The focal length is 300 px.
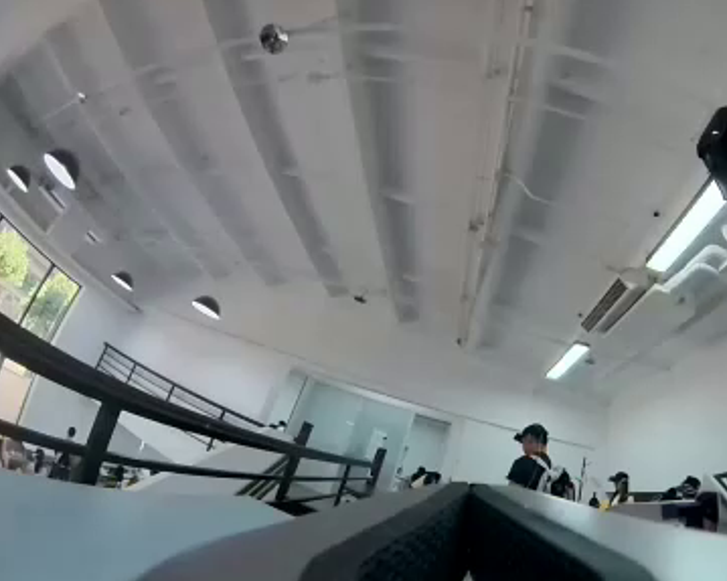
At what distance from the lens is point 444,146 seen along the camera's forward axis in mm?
2692

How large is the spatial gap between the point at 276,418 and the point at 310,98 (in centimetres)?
492.6

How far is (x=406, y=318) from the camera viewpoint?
5.691m

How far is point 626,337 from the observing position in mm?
2303

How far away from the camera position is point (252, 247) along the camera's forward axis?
5460 millimetres

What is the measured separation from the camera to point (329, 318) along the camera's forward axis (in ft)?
19.959

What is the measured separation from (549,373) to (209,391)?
591.2 cm

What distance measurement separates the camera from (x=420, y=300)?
4.970m

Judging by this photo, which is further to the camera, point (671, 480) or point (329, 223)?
point (329, 223)

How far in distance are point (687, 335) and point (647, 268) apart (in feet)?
5.284

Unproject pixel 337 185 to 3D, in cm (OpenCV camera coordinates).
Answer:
(-34.0, -124.3, 372.6)

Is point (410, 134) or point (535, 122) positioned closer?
point (535, 122)

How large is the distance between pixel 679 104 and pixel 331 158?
3229 mm

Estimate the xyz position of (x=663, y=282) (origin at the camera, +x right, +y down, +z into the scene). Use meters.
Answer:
(2.310, -0.162, 1.659)

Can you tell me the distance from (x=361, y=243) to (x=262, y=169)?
1.607 meters

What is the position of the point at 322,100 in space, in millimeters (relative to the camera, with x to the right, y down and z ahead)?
(-469, -1817, 2874)

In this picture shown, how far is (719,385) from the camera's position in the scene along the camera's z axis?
165.2 centimetres

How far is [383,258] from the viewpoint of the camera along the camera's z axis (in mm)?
4196

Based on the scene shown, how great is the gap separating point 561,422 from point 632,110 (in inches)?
186.72

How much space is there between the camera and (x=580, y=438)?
383.0 centimetres

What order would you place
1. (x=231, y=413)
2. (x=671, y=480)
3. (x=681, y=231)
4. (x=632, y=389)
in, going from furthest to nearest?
1. (x=231, y=413)
2. (x=632, y=389)
3. (x=671, y=480)
4. (x=681, y=231)

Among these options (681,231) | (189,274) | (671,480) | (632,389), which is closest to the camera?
(681,231)

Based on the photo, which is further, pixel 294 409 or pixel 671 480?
pixel 294 409
